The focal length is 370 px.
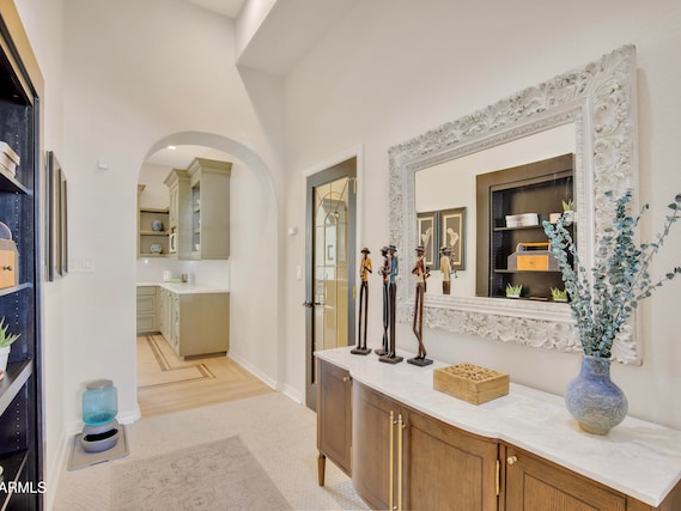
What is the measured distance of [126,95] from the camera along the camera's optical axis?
3159 millimetres

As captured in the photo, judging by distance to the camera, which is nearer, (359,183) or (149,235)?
(359,183)

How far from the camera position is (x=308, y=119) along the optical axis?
11.3 feet

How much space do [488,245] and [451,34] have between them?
118 cm

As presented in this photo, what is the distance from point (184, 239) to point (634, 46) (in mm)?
5568

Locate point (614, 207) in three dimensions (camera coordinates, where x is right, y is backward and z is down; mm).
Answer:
(977, -1312, -171)

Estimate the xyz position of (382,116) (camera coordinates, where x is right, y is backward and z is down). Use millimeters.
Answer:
(286, -2519, -946)

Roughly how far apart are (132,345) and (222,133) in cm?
207

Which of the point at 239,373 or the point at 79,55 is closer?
the point at 79,55

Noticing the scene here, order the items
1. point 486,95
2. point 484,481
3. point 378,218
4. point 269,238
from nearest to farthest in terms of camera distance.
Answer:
point 484,481, point 486,95, point 378,218, point 269,238

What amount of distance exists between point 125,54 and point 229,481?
11.2 ft

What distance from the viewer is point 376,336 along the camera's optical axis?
2.56 m

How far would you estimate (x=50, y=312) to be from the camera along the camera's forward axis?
223 centimetres

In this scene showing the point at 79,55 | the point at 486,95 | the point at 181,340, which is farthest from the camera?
the point at 181,340

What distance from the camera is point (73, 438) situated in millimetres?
2816

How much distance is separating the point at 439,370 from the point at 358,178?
1558 millimetres

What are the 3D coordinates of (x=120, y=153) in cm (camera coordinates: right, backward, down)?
(-185, -312, -85)

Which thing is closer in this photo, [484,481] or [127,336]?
[484,481]

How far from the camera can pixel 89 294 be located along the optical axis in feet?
9.84

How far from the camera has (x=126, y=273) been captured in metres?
3.13

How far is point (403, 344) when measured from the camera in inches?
90.5

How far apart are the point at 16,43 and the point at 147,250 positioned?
6113 millimetres

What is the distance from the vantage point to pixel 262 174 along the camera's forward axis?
12.8ft
